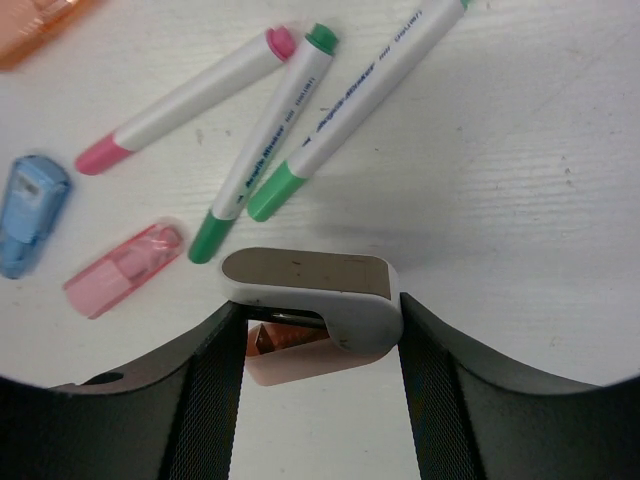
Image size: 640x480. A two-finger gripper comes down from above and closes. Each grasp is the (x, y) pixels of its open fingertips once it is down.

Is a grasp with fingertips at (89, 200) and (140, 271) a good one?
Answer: No

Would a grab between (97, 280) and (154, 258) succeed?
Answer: No

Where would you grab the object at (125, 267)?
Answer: [[98, 233], [154, 301]]

